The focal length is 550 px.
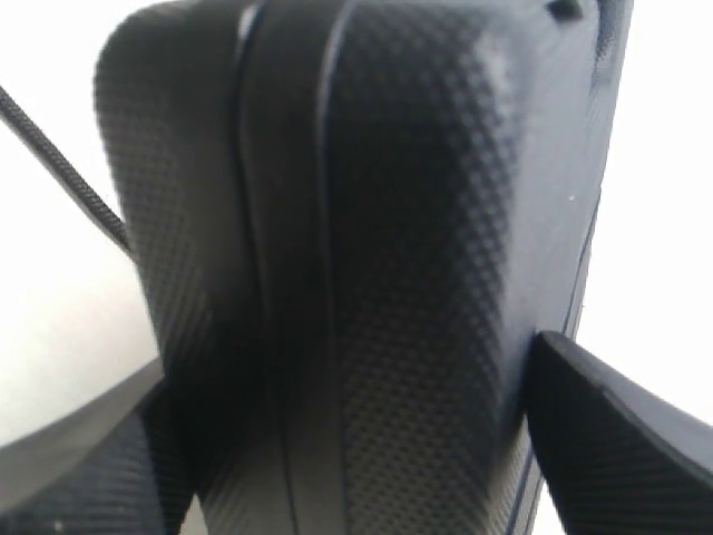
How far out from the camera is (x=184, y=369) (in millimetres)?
90

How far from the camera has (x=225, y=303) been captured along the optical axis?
0.263 feet

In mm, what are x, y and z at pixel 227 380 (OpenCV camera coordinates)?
(-20, 22, 88)

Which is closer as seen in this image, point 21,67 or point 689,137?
point 21,67

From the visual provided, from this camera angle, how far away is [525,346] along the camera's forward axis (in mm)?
97

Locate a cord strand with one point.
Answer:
(62, 168)

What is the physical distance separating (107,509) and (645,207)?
1.871 ft

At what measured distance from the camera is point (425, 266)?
0.227 feet

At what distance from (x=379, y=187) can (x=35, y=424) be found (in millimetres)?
167

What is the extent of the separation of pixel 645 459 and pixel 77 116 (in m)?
0.246

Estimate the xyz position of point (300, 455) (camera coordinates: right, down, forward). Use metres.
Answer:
(-0.009, 0.034, 0.089)

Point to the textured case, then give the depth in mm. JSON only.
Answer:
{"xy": [368, 223], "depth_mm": 68}

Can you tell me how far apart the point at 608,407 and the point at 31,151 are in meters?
0.224

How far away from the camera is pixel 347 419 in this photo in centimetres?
8.3

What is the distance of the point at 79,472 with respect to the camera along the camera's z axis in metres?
0.066

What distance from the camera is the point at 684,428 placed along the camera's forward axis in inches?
3.06

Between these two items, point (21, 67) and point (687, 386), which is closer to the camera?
point (21, 67)

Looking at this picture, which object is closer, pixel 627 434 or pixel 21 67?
pixel 627 434

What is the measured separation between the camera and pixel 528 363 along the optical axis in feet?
0.351
